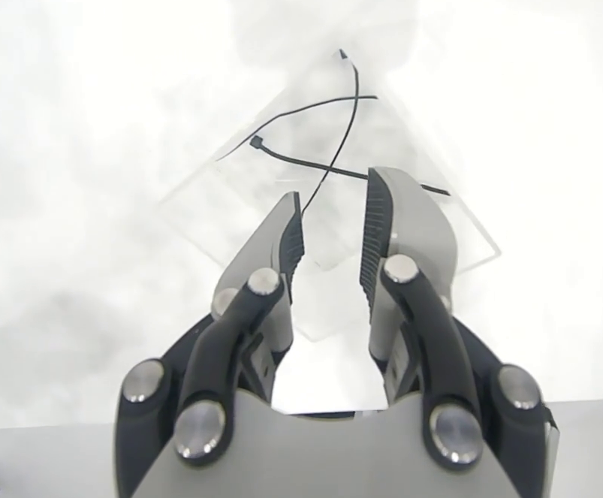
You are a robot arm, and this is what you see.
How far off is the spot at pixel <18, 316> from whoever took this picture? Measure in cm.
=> 26.6
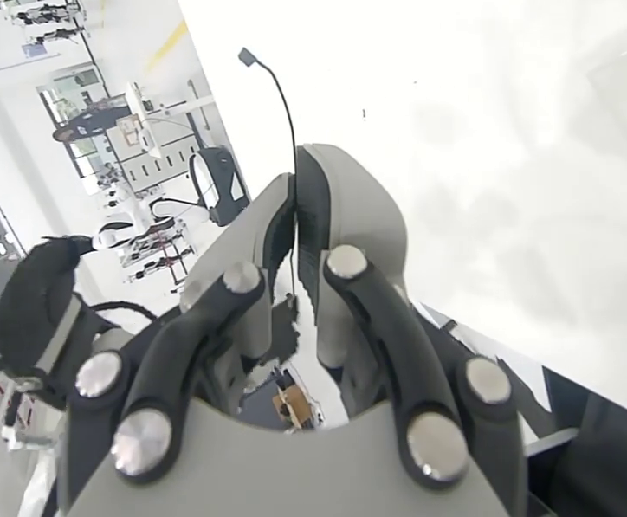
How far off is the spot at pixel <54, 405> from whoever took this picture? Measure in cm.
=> 20.7
